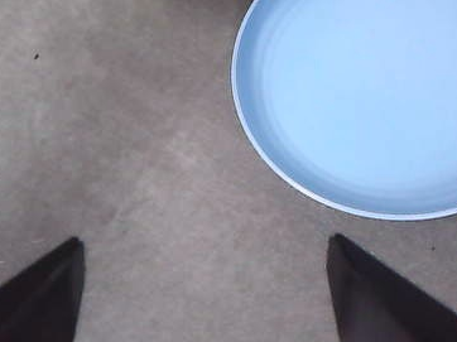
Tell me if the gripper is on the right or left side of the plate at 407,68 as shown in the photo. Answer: left
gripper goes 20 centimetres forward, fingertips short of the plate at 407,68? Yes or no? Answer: Yes
